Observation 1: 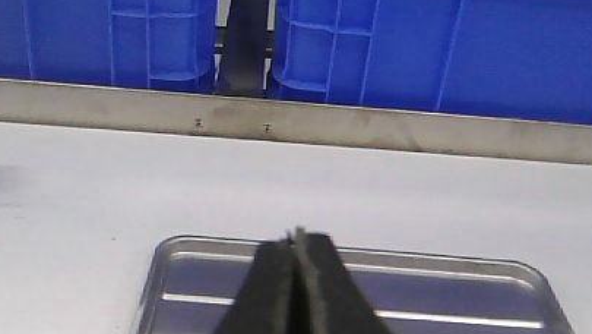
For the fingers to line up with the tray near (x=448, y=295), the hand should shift 0.09m right.
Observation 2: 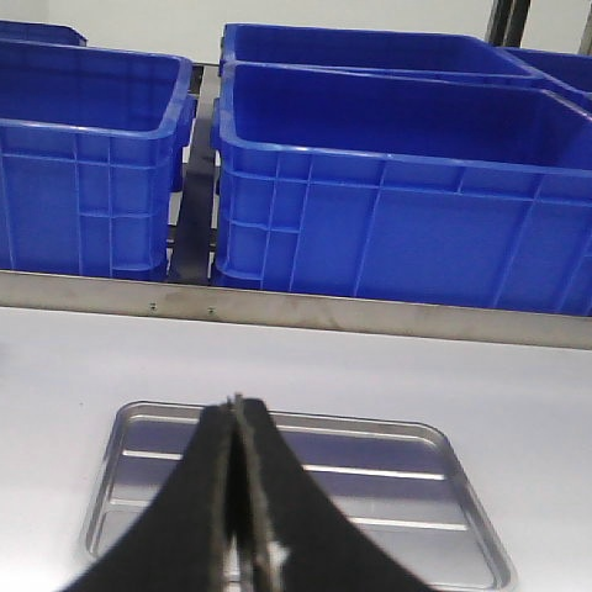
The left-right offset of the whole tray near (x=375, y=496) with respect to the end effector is 0.09m right.
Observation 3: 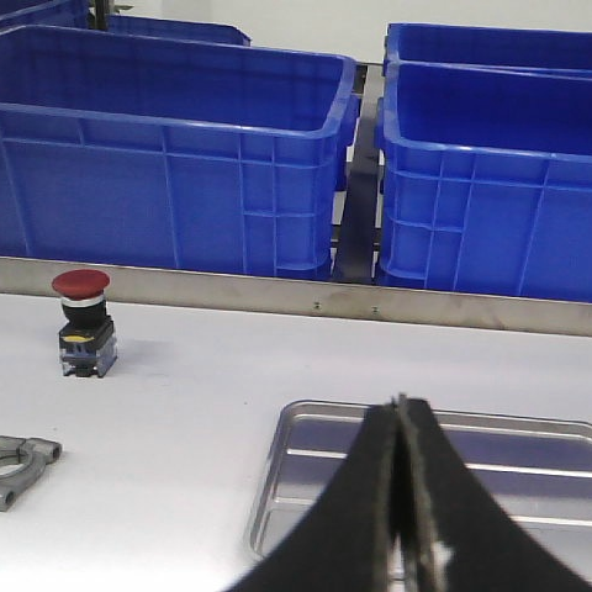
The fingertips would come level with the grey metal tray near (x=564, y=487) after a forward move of 0.23m.
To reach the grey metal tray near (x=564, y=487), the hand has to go right.
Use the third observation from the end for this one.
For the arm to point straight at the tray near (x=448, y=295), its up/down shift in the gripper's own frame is 0.19m down.
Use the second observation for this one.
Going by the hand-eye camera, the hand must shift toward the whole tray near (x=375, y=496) down.
